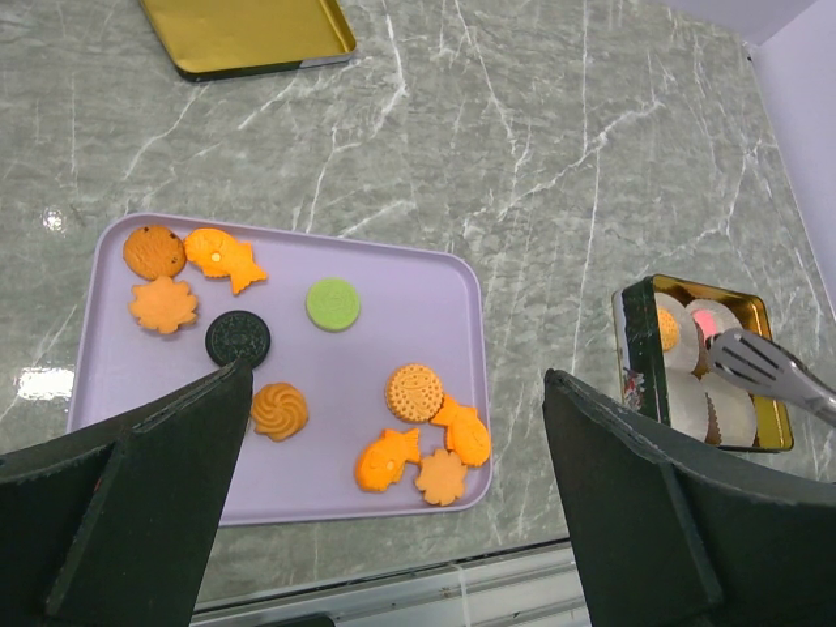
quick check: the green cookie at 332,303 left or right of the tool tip Left
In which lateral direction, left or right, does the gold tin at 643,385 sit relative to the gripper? Right
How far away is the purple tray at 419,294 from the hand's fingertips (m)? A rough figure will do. Roughly 0.31 m
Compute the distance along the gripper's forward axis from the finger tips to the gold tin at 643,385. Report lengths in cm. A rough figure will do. Roughly 18 cm
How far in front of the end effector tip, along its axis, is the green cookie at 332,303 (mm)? Roughly 191 mm
